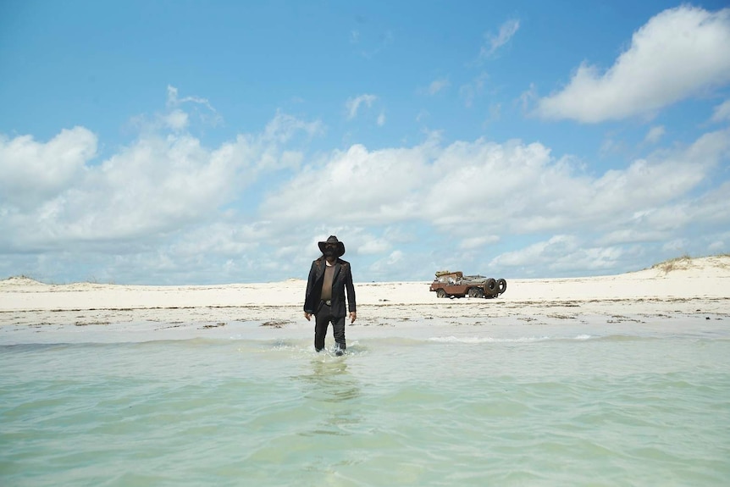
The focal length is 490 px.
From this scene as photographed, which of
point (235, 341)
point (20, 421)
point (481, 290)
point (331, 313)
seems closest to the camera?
point (20, 421)

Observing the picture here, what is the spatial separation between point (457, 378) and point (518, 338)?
235 inches

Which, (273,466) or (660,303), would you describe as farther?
(660,303)

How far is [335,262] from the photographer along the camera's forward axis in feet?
34.0

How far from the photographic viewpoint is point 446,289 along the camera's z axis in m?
32.8

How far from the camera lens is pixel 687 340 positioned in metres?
12.5

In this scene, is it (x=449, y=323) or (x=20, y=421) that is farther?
(x=449, y=323)

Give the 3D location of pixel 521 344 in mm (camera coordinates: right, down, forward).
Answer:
(3929, 2534, 12383)

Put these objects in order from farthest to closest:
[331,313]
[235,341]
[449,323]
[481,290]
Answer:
[481,290] → [449,323] → [235,341] → [331,313]

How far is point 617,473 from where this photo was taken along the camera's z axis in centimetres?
420

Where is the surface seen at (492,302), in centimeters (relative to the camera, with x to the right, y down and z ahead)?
(730, 340, 2822)

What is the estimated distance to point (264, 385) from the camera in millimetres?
7953

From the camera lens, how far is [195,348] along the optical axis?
12797 millimetres

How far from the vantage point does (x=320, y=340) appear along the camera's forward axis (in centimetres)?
1092

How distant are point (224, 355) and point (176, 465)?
23.5 feet

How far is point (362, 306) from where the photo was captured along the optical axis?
2883 cm

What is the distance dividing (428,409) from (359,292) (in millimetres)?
32281

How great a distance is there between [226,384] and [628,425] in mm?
5856

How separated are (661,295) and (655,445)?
29.6 meters

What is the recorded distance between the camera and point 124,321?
21.7m

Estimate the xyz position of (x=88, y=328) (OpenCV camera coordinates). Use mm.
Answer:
(-10730, 3286, 19109)

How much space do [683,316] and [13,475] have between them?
2104 centimetres
